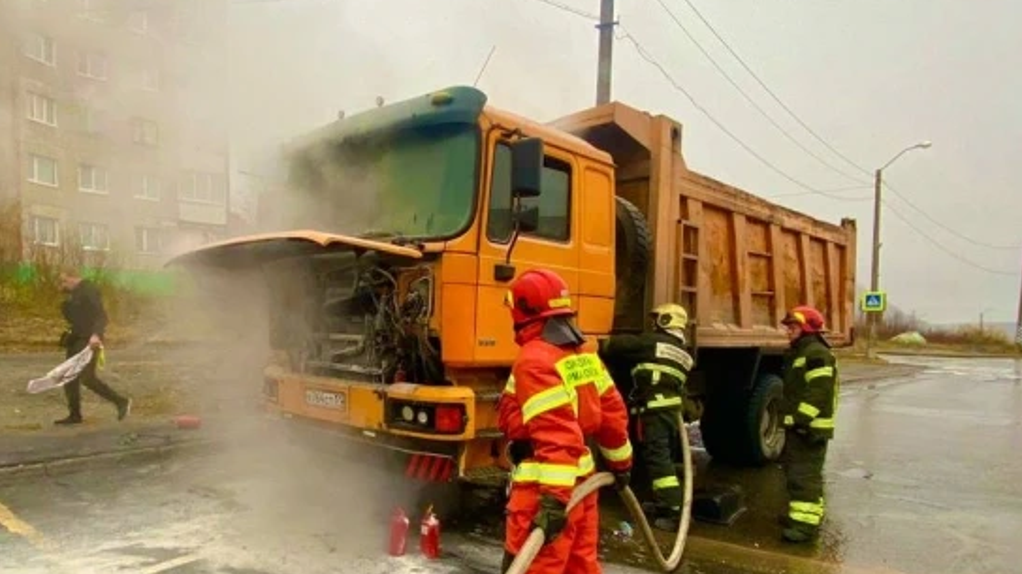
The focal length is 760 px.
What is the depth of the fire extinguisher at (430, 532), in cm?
448.4
